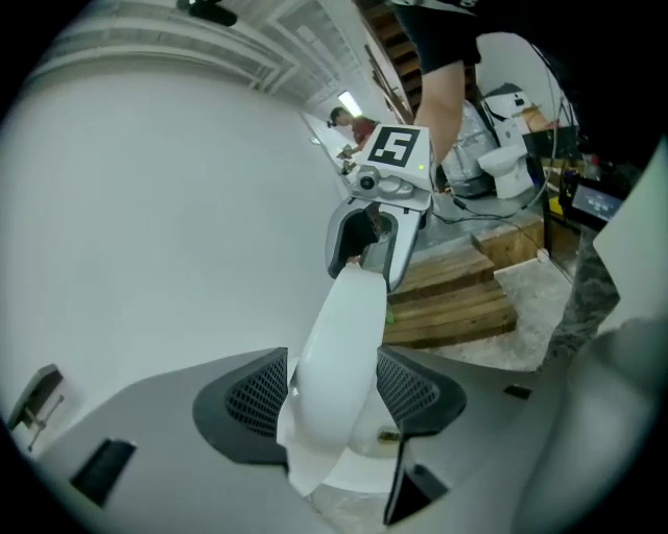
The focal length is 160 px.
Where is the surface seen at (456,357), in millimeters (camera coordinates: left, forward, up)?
(-679, 666, -489)

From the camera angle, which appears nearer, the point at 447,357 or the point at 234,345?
the point at 234,345

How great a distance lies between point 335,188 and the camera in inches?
66.00

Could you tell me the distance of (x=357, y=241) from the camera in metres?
0.231

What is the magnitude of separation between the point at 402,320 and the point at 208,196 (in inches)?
51.61

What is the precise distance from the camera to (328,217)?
132.8cm

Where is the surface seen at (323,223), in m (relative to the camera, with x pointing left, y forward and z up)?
(0.079, 1.237, 0.361)

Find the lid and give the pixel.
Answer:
(344, 344)

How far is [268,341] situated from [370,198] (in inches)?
26.07

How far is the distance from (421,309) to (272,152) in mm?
1561

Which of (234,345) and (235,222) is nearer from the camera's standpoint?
(234,345)

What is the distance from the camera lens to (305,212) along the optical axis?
109.3 cm

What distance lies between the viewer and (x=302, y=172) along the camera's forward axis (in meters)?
1.225

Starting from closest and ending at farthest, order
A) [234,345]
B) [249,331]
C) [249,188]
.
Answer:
[234,345], [249,331], [249,188]

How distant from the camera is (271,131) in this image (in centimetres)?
104.8

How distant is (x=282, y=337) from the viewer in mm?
669

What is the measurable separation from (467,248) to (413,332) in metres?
0.785

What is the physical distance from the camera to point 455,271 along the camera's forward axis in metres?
0.926
